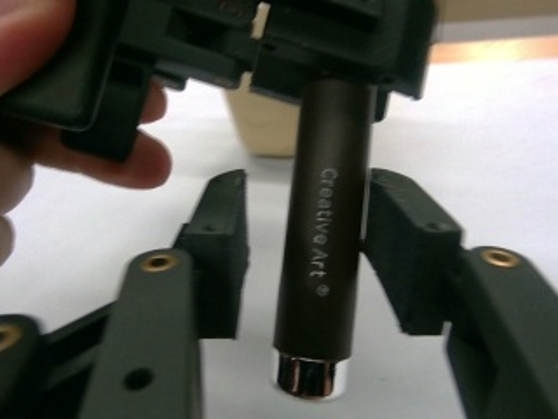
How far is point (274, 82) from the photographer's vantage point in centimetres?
10.7

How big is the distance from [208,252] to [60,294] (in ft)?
0.650

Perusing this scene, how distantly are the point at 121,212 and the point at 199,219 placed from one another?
8.70 inches

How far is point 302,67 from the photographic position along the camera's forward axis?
0.342ft

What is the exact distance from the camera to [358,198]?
9.1 cm

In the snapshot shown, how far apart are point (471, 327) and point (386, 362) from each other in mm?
105

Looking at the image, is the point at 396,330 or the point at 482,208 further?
the point at 482,208

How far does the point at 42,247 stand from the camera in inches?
10.58

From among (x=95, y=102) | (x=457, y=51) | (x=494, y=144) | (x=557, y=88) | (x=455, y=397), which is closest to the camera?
(x=95, y=102)

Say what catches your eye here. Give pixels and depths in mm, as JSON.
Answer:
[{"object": "handle", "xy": [326, 227], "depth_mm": 88}]

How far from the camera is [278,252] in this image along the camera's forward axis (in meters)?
0.220

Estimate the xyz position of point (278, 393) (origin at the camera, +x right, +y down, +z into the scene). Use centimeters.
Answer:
(0.0, 7.8, 16.1)

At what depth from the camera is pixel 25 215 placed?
30.4cm

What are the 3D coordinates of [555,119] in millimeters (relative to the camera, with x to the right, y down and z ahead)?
(193, -63, 262)

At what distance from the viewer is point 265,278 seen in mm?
207

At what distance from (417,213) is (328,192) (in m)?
0.021

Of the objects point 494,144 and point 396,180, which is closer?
point 396,180

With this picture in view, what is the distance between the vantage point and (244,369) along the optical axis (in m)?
0.171
